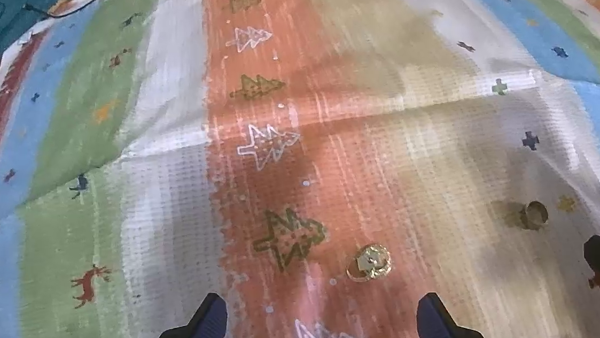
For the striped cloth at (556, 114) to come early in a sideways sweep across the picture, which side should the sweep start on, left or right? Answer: right
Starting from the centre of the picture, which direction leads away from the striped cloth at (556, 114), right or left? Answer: left
